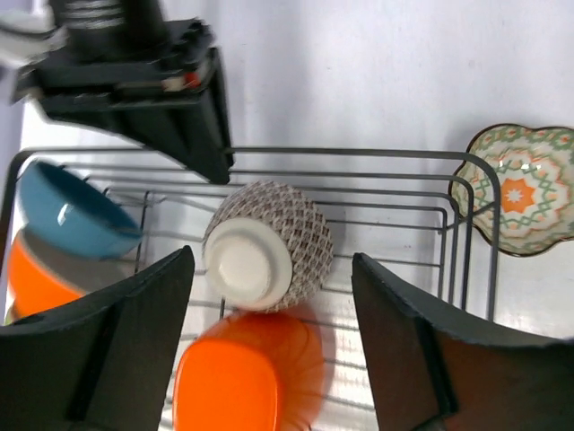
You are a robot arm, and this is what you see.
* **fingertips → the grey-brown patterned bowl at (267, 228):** 4 inches
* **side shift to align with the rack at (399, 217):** Right by 4 inches
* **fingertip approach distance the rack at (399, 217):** 5 inches
